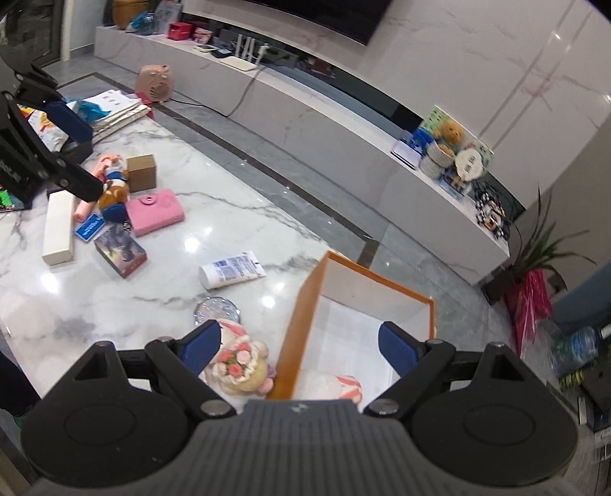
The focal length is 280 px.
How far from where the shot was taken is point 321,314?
0.492m

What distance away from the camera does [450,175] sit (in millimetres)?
1222

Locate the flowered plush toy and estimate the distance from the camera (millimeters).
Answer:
(239, 364), 320 millimeters

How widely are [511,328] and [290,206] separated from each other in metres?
1.426

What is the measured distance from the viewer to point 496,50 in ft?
2.655

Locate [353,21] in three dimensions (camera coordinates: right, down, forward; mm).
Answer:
(235, -1071, 967)

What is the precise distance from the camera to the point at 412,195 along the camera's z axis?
4.168 feet

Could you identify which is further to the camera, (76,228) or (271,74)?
(271,74)

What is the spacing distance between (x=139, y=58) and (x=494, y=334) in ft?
9.158

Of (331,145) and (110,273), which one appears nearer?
(110,273)

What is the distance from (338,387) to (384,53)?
4.628 ft

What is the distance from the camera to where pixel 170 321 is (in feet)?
1.275

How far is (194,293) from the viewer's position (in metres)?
0.429

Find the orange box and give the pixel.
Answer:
(301, 312)

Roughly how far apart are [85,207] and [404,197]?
1.268m

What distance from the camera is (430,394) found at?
0.067 m

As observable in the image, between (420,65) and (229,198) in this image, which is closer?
(229,198)

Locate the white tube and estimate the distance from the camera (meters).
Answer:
[231,270], 0.459 meters

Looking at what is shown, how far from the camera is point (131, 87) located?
1.331 meters

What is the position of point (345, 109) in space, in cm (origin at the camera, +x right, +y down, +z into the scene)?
(22.2, -76.6, 134.9)
